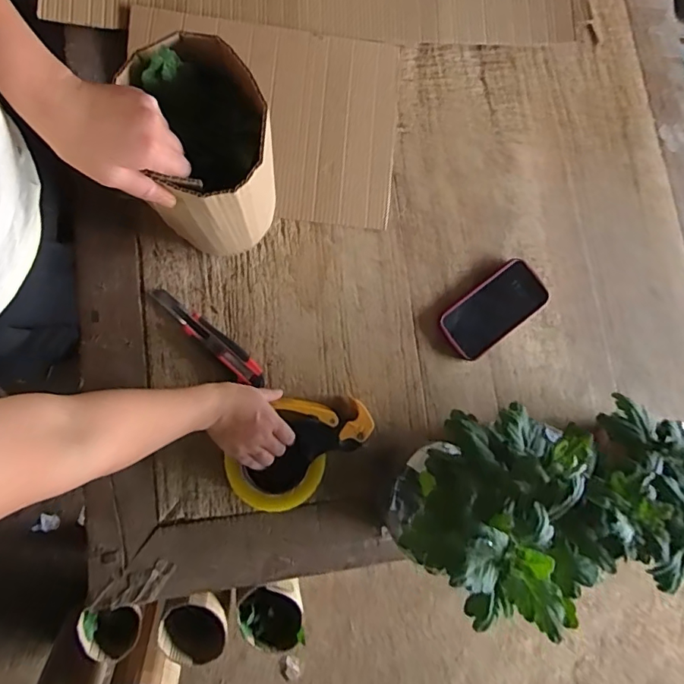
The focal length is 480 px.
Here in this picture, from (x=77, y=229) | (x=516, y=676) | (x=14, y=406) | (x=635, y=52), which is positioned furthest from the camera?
(x=516, y=676)

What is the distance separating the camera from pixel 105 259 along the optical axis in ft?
1.964

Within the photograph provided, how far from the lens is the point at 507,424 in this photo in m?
0.515

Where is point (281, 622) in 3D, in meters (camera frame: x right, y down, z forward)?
(-0.123, 0.507, 0.986)

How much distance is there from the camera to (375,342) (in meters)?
0.691

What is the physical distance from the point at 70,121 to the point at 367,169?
0.471m

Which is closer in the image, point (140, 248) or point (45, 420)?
point (45, 420)

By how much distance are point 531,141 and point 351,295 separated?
0.374m

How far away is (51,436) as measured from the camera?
0.327 meters

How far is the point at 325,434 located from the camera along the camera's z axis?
2.013 ft

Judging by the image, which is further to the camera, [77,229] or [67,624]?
[67,624]

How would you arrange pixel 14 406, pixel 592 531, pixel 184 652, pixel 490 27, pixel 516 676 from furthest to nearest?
pixel 516 676, pixel 184 652, pixel 490 27, pixel 592 531, pixel 14 406

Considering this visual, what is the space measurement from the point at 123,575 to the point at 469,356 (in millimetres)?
525

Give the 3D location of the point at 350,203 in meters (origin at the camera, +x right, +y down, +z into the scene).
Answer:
(0.010, -0.203, 0.682)

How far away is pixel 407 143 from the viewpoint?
707 millimetres

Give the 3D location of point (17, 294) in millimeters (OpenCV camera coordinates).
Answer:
(-280, -41, 382)

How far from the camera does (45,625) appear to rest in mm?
1056

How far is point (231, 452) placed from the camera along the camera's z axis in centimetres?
56.9

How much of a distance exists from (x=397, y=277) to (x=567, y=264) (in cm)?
25.6

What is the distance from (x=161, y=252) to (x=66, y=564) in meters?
0.806

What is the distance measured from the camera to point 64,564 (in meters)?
1.047

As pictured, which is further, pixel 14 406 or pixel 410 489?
pixel 410 489

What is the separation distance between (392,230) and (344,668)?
43.82 inches
